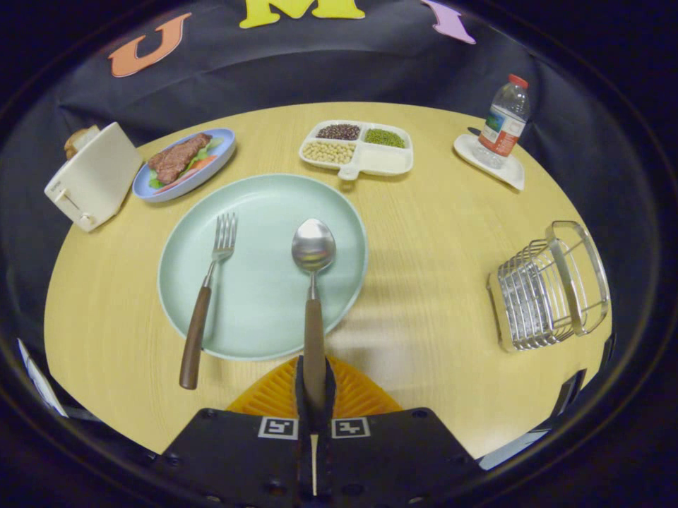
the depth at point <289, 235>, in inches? about 8.8 in
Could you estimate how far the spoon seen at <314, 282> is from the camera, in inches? about 7.0 in
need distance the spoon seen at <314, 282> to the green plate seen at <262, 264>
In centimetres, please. about 6.1 cm
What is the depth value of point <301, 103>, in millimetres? about 542 mm
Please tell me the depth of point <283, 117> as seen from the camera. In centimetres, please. about 41.8 cm
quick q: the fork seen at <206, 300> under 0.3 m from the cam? yes
